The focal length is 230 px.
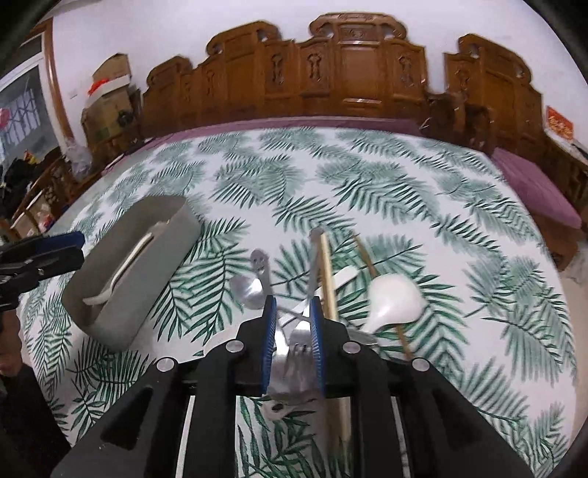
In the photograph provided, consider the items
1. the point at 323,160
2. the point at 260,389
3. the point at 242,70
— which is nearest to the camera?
the point at 260,389

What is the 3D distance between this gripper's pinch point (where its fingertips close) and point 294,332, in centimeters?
6.2

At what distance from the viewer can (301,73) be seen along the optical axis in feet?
3.173

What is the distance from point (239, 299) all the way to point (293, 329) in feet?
0.199

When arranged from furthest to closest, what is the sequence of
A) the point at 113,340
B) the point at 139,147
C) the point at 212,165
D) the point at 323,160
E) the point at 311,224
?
the point at 139,147
the point at 212,165
the point at 323,160
the point at 311,224
the point at 113,340

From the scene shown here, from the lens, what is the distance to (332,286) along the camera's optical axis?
0.196 meters

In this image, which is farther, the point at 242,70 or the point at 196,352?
the point at 242,70

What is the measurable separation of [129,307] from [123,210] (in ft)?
1.067

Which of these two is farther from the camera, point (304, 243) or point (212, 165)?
point (212, 165)

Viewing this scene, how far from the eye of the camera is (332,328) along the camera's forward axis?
0.096 m

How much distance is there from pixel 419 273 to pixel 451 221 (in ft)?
0.368

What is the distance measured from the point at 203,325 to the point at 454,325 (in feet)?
0.770

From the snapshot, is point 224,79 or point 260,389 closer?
point 260,389

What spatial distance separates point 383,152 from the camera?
40.9cm

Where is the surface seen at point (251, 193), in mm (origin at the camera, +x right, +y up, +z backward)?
(-64, 85, -343)

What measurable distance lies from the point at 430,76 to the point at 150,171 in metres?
1.344

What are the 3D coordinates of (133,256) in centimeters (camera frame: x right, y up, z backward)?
(-22.9, -1.1, -26.8)

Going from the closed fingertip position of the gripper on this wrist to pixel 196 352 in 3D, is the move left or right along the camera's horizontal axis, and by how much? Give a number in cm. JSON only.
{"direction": "left", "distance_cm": 8.8}

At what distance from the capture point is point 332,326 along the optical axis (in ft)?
0.320

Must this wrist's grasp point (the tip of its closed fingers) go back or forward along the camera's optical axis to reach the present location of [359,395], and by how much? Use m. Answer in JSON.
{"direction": "back", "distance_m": 0.073}

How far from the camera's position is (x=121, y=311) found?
170 millimetres

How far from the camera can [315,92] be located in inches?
39.40

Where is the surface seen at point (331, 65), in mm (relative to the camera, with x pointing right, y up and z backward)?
(203, 962, -894)

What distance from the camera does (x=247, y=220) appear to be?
29.7 cm

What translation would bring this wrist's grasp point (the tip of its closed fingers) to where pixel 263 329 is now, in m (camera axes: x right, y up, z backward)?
(-0.014, 0.002, 0.038)

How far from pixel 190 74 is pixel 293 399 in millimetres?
1822

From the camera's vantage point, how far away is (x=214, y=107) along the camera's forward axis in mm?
1222
